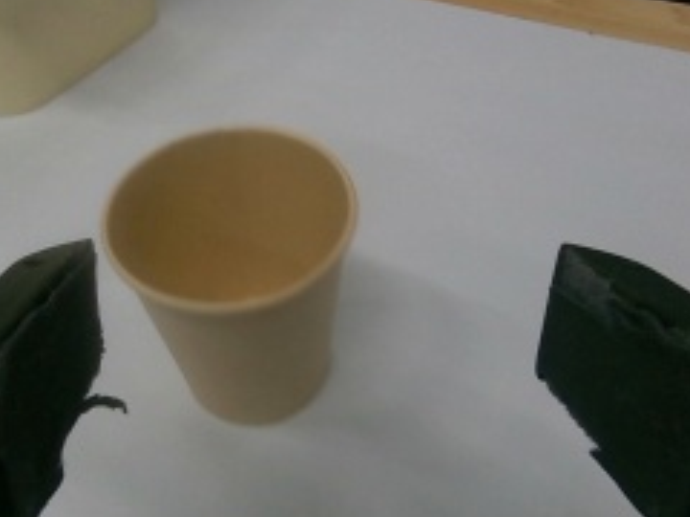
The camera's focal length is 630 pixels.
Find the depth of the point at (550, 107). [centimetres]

Approximately 34.0 cm.

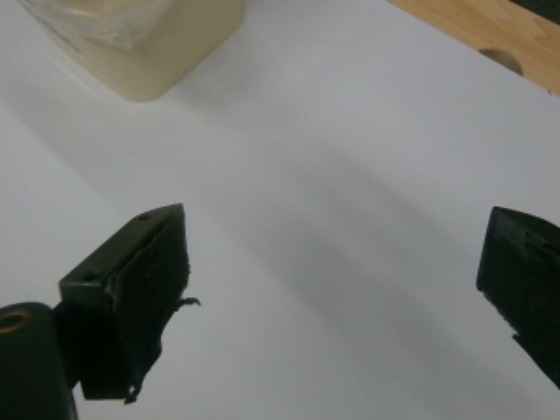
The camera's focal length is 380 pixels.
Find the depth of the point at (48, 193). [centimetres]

Approximately 30.1 cm.

